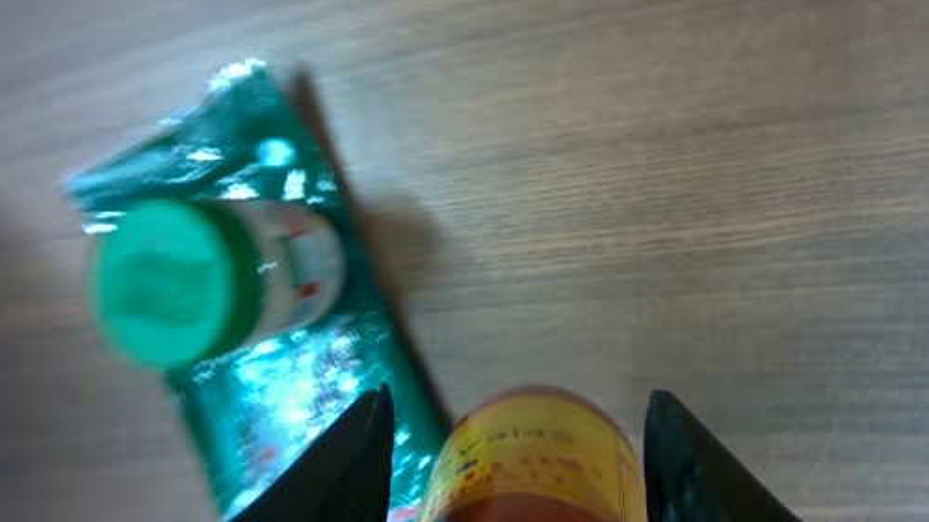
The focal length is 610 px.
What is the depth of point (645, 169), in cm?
27.8
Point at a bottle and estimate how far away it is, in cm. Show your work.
Position in the image: (216, 270)
Edges: (217, 201), (217, 355)
Size in pixels = 355 - 201 = 154 px
Physical size ≈ 5.9 cm
Depth = focal length × physical size / size in pixels = 610 × 5.9 / 154 = 23.4 cm
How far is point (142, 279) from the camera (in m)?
0.230
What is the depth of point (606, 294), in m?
0.282
